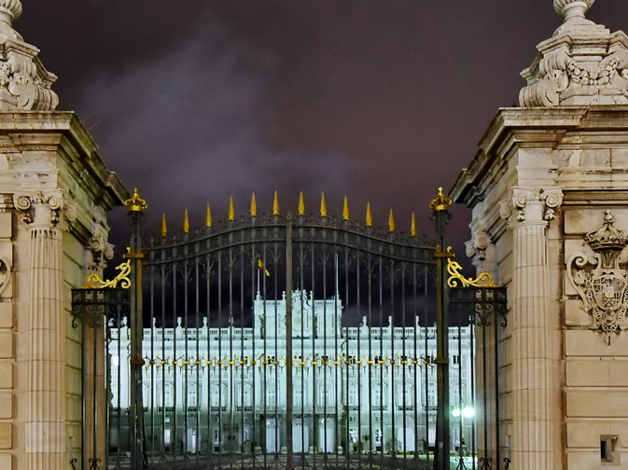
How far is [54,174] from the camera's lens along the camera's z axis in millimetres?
12666

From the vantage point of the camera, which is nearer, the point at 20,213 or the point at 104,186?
the point at 20,213

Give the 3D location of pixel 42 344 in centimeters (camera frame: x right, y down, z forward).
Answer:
(-376, 152, 1249)

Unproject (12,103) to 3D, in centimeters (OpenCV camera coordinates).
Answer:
(-433, -190, 1293)

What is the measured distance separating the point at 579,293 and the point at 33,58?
8623mm

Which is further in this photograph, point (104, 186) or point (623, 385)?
point (104, 186)

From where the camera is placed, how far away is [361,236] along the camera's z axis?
13.5m

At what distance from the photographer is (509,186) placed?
13.4m

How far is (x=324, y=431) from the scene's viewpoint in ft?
41.8

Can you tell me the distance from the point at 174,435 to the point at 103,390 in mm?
1946

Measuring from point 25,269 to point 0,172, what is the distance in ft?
4.63

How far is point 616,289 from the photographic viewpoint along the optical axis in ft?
42.1

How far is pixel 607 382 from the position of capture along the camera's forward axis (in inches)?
504

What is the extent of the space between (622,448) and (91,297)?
7907 mm

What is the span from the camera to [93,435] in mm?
12765

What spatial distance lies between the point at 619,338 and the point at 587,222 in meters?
1.69

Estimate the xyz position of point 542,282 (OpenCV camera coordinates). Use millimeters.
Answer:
(3156, 652, 12675)

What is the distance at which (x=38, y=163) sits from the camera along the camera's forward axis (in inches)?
499

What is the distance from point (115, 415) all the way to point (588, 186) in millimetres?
10598

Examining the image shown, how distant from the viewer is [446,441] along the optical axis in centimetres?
1292
